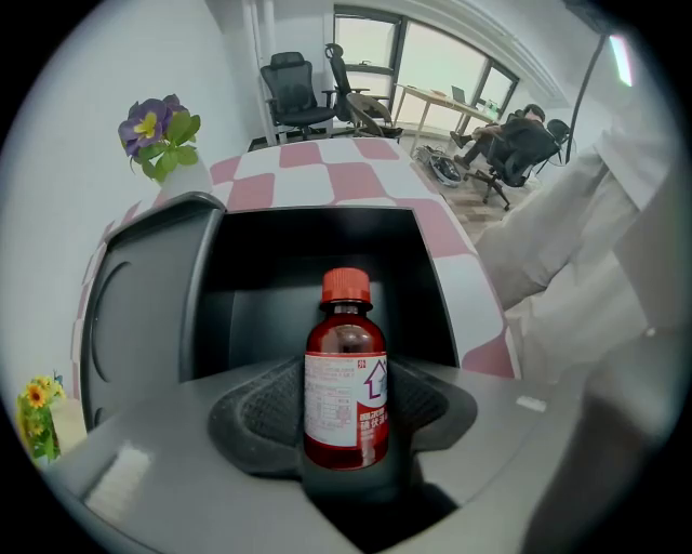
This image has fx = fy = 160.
true distance the checkered counter at (356, 179) to point (332, 337) = 7.9 inches
point (332, 144) vs the small bottle at (347, 379) depth delta = 6.6 inches
depth reading for the checkered counter at (356, 179) = 7.8 inches
point (347, 315) depth = 3.6 inches
point (336, 131) range from camera = 73.0 inches
sensor-to-point (251, 330) distance = 4.4 inches
